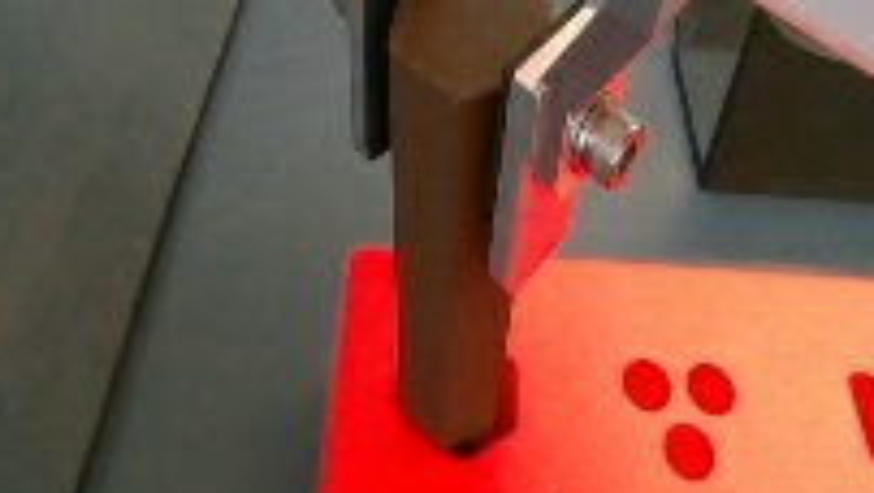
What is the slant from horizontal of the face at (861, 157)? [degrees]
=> ~89°
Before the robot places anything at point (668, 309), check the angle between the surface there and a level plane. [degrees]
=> ~0°
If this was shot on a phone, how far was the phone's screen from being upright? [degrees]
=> ~46°
